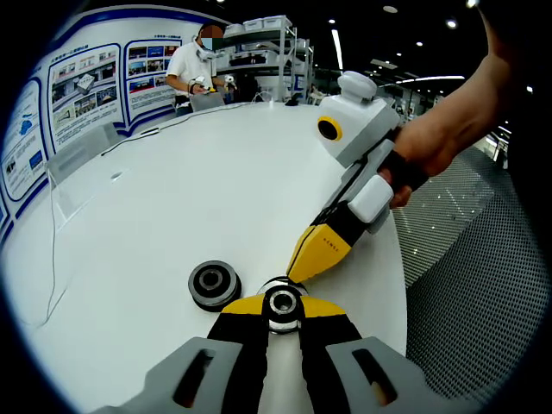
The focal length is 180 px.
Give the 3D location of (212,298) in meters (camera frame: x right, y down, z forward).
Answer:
(-0.050, 0.064, 0.118)

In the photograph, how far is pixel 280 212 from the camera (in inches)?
8.97

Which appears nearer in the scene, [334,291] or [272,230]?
[334,291]

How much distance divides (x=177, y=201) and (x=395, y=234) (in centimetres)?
30.8

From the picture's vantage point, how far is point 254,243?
7.39 inches

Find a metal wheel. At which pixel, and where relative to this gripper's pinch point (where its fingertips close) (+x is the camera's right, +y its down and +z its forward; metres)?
(282, 304), offset (-0.002, 0.008, 0.005)

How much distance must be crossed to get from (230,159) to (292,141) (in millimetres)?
195

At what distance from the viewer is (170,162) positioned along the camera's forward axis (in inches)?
14.14

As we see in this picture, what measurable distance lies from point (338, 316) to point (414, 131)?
0.515ft

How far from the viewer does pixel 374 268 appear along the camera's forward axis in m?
0.163

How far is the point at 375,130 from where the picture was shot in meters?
0.125

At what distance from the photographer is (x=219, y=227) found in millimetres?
204

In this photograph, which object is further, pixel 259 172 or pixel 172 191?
pixel 259 172

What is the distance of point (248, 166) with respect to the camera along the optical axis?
0.330 metres

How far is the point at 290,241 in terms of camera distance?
0.192m

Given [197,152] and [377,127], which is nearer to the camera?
[377,127]

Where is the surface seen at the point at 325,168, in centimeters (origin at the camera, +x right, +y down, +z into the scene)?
(8.6, -8.4, 33.6)

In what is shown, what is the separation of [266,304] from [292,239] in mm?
89
